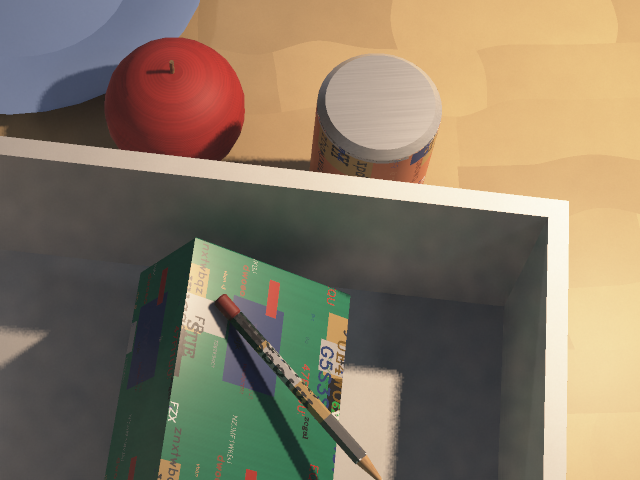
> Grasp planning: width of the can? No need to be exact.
6 centimetres
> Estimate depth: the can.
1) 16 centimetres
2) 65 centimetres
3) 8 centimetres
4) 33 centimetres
2
